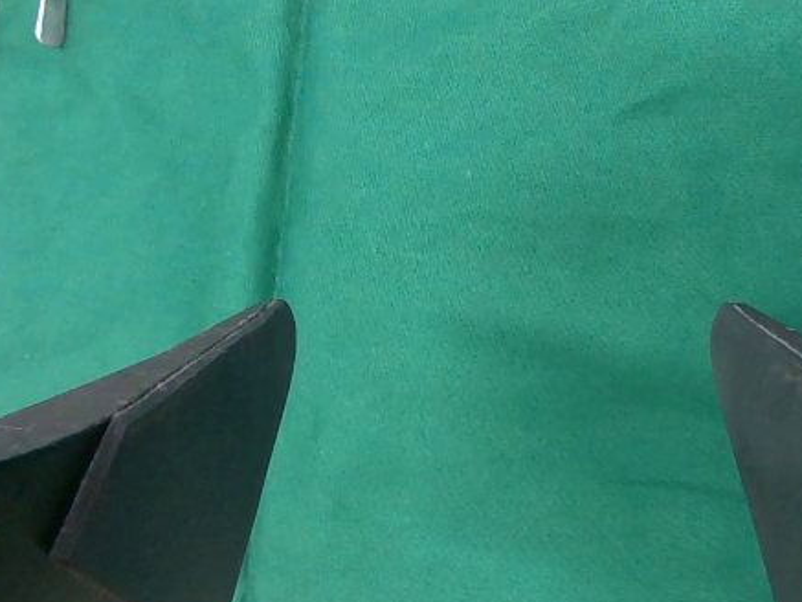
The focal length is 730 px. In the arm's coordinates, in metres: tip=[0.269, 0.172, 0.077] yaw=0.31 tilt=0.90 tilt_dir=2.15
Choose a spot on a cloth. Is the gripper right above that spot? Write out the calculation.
Cloth: pixel (503, 72)
Going straight down, the gripper lands at: (571, 274)
Offset right in the picture ≈ -0.023 m
Offset up in the picture ≈ 0.063 m
Picture right, in the arm's axes = (cos(yaw), sin(yaw)) = (cos(0.31), sin(0.31)) = (0.952, 0.305)
Picture up, in the arm's axes = (-sin(yaw), cos(yaw)) = (-0.305, 0.952)
Move = offset right × picture right + offset up × picture up = -0.023 × (0.952, 0.305) + 0.063 × (-0.305, 0.952) = (-0.041, 0.053) m
Target = tip + move = (0.269, 0.172) + (-0.041, 0.053) = (0.228, 0.225) m
Distance to move = √((-0.041)² + 0.053²) = 0.067 m
Lined up (within 0.02 m)? 0.067 ≥ 0.02, so no
